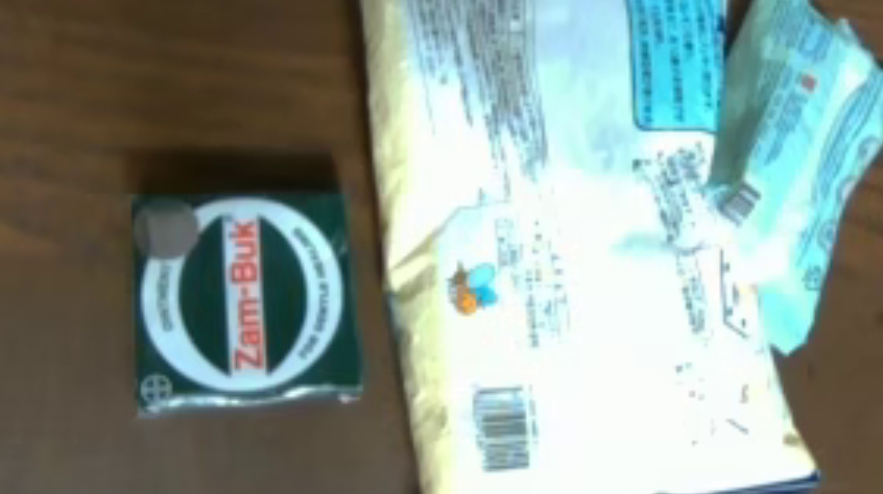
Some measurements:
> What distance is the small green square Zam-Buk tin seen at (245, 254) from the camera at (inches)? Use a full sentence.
From the lens, the small green square Zam-Buk tin seen at (245, 254) is about 11.6 in away.
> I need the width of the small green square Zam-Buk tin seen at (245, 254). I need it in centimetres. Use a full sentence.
The breadth of the small green square Zam-Buk tin seen at (245, 254) is about 5.9 cm.
